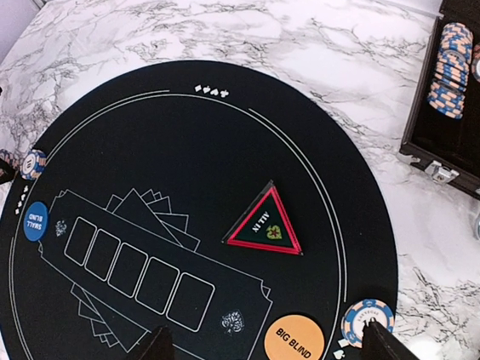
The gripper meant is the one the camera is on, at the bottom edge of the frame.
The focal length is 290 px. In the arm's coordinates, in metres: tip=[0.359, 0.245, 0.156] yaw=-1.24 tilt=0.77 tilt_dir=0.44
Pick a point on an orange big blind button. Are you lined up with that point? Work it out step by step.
Orange big blind button: at (294, 339)
Spot straight below the gripper: (284, 310)
Error right in the image ≈ 0.007 m
Error up in the image ≈ -0.025 m
Image right, in the arm's axes = (cos(yaw), sin(yaw)) = (cos(-1.24), sin(-1.24)) = (0.325, -0.946)
Image up, in the arm's axes = (-sin(yaw), cos(yaw)) = (0.946, 0.325)
Move = error right * image right + error up * image up = 0.007 * (0.325, -0.946) + (-0.025) * (0.946, 0.325) = (-0.021, -0.015) m
Goal = tip + move = (0.359, 0.245) + (-0.021, -0.015) = (0.338, 0.230) m
Length of the move = sqrt((-0.021)^2 + (-0.015)^2) = 0.026 m
Lined up (within 0.02 m)? 0.026 >= 0.02, so no
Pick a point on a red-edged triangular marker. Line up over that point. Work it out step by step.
Red-edged triangular marker: at (264, 228)
Spot straight below the gripper: (284, 310)
Error right in the image ≈ -0.016 m
Error up in the image ≈ 0.069 m
Image right, in the arm's axes = (cos(yaw), sin(yaw)) = (cos(-1.24), sin(-1.24)) = (0.325, -0.946)
Image up, in the arm's axes = (-sin(yaw), cos(yaw)) = (0.946, 0.325)
Move = error right * image right + error up * image up = -0.016 * (0.325, -0.946) + 0.069 * (0.946, 0.325) = (0.060, 0.038) m
Goal = tip + move = (0.359, 0.245) + (0.060, 0.038) = (0.419, 0.283) m
Length of the move = sqrt(0.060^2 + 0.038^2) = 0.071 m
Lined up to begin with (within 0.02 m)? 0.071 >= 0.02, so no
